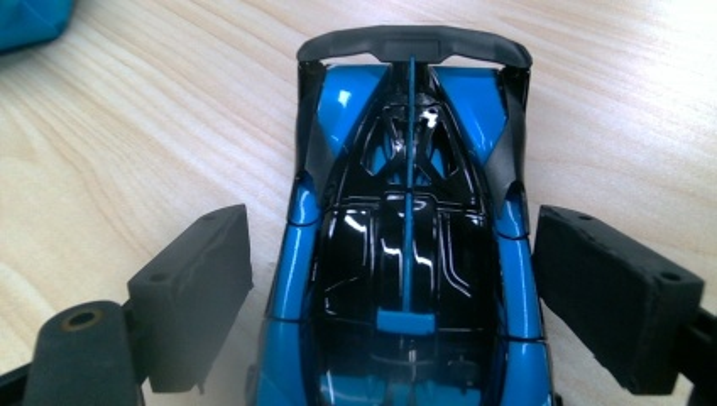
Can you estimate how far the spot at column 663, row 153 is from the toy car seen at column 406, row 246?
11.1 cm
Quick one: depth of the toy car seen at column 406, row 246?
7.6 cm
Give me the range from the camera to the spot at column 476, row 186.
8.0 cm
